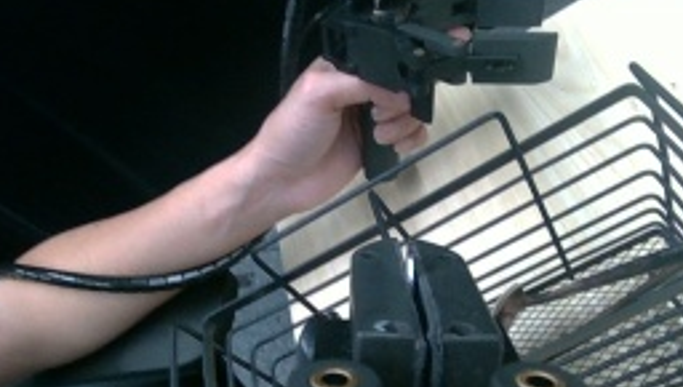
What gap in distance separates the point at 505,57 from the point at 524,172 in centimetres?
7.9

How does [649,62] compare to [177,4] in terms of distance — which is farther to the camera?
[177,4]

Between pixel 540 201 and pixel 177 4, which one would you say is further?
pixel 177 4

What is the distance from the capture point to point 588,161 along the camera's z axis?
14.02 inches

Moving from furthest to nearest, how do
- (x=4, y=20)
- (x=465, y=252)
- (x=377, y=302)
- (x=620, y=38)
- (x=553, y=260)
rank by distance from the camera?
(x=4, y=20) > (x=620, y=38) > (x=465, y=252) > (x=553, y=260) > (x=377, y=302)

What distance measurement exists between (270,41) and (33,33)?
16.64 inches

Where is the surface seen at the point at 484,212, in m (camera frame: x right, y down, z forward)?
(0.092, 0.013, 0.373)

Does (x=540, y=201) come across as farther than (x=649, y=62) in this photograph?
No

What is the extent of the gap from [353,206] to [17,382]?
0.291 meters

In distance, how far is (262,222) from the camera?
38.8 centimetres

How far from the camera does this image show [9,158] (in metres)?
1.136

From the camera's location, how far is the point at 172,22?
1.080 metres

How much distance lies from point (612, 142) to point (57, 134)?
1.162 meters

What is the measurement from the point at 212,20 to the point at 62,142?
43.4 cm

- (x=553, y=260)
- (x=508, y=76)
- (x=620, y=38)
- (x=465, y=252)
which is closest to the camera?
(x=508, y=76)

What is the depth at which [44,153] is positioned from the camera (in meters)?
1.202

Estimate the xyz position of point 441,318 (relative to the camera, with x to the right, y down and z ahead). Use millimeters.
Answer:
(14, 18, 80)

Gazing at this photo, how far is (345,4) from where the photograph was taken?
1.082ft

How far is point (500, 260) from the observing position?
34.5 cm

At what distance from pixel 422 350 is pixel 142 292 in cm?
34.7

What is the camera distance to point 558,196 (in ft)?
1.154

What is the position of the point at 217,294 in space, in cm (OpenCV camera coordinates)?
(-8.8, 7.2, 40.7)

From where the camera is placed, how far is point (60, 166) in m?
1.216
